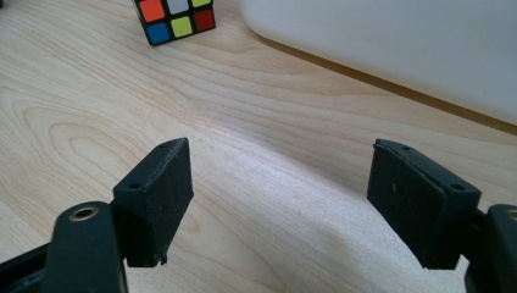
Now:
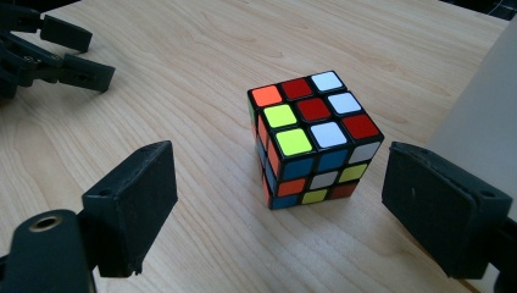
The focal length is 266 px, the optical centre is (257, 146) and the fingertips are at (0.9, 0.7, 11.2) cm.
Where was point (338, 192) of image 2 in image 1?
[200, 22]
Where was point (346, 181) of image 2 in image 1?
[200, 5]
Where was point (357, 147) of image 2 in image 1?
out of view
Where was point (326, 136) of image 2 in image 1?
out of view
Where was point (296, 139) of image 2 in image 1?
out of view
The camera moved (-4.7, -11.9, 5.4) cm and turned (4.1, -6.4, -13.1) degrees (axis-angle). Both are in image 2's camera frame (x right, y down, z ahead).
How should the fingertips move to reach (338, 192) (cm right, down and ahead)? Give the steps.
In image 1: (200, 22)
Lens distortion: small
Corrected for the turn = (200, 22) rotated by (-4.1, 6.4, 13.1) degrees = (258, 40)
Parallax in y = 40 - 192 = -152 px
Pixels from centre = 40 - 146 = -106 px
Depth = (focal length · move down - pixels from centre · move ahead) / parallax = (266 · (-11.9) - (-106) · 5.4) / (-152) = (-3165.4 - (-572.4)) / (-152) = -2593 / (-152) = 17.1 cm
Right of the camera = (x - centre x) · depth / focal length = (338 - 257) · 17.1 / 266 = 5.2 cm
Down from the camera = (y - centre y) · depth / focal length = (192 - 146) · 17.1 / 266 = 3.0 cm
From the fingertips = (right, down, depth) - fingertips = (5.2, 3.0, 17.1) - (0.9, 0.7, 11.2) = (4.3, 2.3, 5.9) cm
If I closed now, would that point be between the fingertips? no
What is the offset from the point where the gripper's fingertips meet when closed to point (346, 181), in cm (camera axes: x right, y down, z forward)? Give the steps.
In image 1: (200, 5)
Lens distortion: small
Corrected for the turn = (200, 5) rotated by (-4.1, 6.4, 13.1) degrees = (261, 24)
Parallax in y = 24 - 181 = -157 px
Pixels from centre = 24 - 146 = -122 px
Depth = (focal length · move down - pixels from centre · move ahead) / parallax = (266 · (-11.9) - (-122) · 5.4) / (-157) = (-3165.4 - (-658.8)) / (-157) = -2506.6 / (-157) = 16.0 cm
Right of the camera = (x - centre x) · depth / focal length = (346 - 257) · 16.0 / 266 = 5.4 cm
Down from the camera = (y - centre y) · depth / focal length = (181 - 146) · 16.0 / 266 = 2.1 cm
From the fingertips = (right, down, depth) - fingertips = (5.4, 2.1, 16.0) - (0.9, 0.7, 11.2) = (4.5, 1.4, 4.8) cm
If I closed now, would that point be between the fingertips? no
